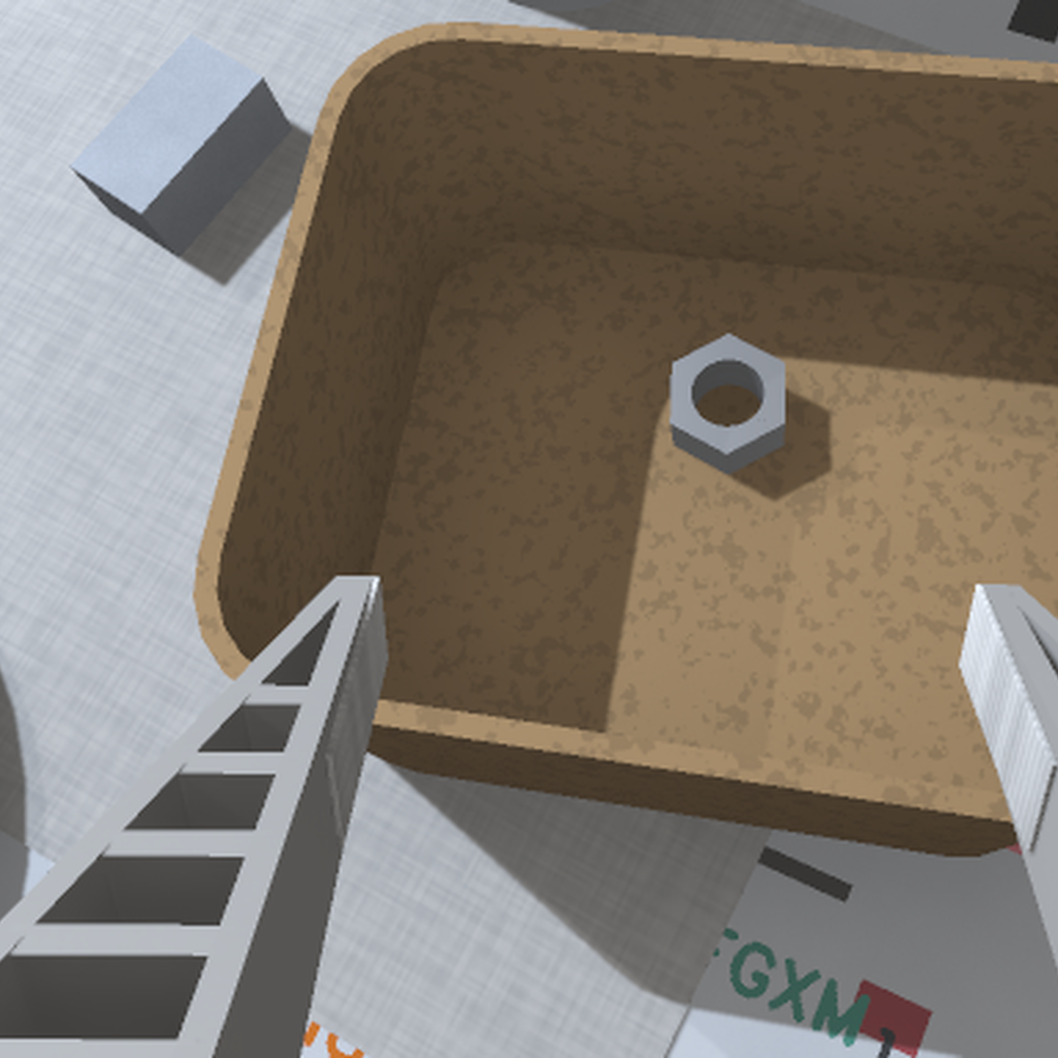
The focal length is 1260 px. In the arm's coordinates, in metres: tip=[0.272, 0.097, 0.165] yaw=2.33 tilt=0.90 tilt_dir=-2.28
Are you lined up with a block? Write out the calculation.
Block: pixel (183, 144)
Going straight down, the gripper lands at: (710, 751)
Gap right in the image ~ -0.128 m
Gap up in the image ~ 0.149 m
Image right, in the arm's axes = (cos(yaw), sin(yaw)) = (cos(2.33), sin(2.33)) = (-0.688, 0.725)
Image up, in the arm's axes = (-sin(yaw), cos(yaw)) = (-0.725, -0.688)
Move = gap right * image right + gap up * image up = -0.128 * (-0.688, 0.725) + 0.149 * (-0.725, -0.688) = (-0.020, -0.195) m
New position = tip + move = (0.272, 0.097) + (-0.020, -0.195) = (0.252, -0.098) m
Length of the move = sqrt((-0.020)**2 + (-0.195)**2) = 0.196 m
Lined up (within 0.02 m)? 0.196 >= 0.02, so no
